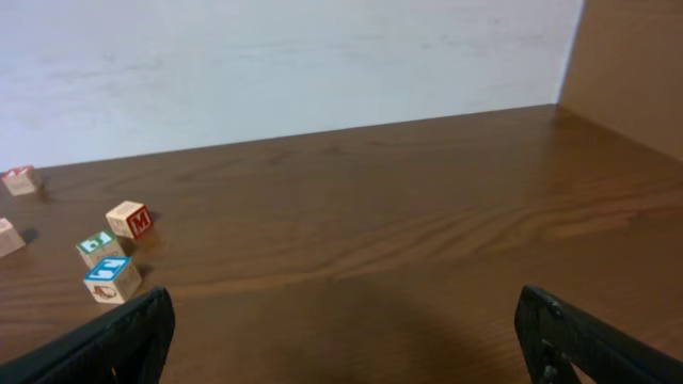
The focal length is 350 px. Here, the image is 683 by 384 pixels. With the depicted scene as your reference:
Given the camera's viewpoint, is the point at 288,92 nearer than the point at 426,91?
Yes

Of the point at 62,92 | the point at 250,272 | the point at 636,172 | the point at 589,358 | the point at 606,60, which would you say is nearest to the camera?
the point at 589,358

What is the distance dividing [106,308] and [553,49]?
77.0 centimetres

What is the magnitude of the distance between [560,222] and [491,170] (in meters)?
0.124

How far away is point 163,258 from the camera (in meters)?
0.370

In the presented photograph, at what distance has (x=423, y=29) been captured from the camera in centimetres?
55.9

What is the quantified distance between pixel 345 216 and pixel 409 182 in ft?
0.361

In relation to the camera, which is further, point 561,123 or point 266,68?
point 561,123

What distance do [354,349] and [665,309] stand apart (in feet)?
0.829

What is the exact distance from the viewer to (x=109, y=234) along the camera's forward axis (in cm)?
36.4

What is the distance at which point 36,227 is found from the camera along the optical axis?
43.4 centimetres

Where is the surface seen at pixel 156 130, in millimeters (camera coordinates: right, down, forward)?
(-296, -98, 561)

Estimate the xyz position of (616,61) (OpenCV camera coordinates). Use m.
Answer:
(0.443, -0.206, 0.546)

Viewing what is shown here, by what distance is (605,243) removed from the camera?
13.55 inches

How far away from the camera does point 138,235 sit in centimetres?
40.5

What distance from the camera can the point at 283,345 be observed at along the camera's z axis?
27.5 centimetres

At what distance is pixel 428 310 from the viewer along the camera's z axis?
293mm
